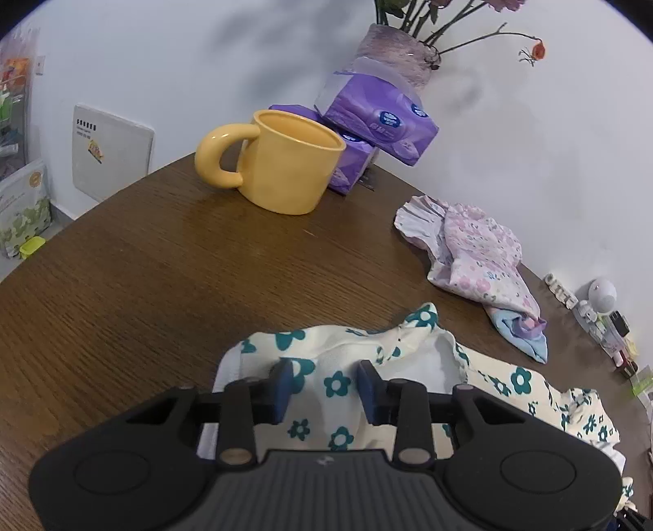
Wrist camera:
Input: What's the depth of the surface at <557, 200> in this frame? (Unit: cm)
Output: The camera is 47.9 centimeters from the surface at <557, 200>.
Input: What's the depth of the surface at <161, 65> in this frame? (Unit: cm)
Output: The camera is 48.8 centimeters from the surface at <161, 65>.
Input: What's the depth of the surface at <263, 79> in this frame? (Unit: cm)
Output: The camera is 49.0 centimeters from the surface at <263, 79>.
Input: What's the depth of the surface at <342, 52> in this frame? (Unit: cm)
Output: The camera is 43.0 centimeters from the surface at <342, 52>.
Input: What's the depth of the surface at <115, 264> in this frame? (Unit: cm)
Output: The camera is 17.0 centimeters from the surface at <115, 264>.
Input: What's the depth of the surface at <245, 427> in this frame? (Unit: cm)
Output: The camera is 7.1 centimeters from the surface at <245, 427>.
